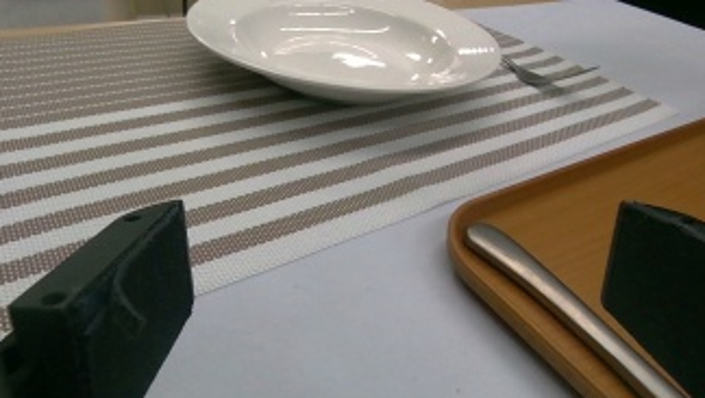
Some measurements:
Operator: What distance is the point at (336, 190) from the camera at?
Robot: 24 cm.
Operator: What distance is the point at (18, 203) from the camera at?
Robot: 20 cm.
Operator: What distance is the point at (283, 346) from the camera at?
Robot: 16 cm.
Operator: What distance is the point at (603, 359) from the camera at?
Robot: 16 cm.
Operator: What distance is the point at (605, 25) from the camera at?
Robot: 56 cm.
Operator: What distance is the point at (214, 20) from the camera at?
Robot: 32 cm.
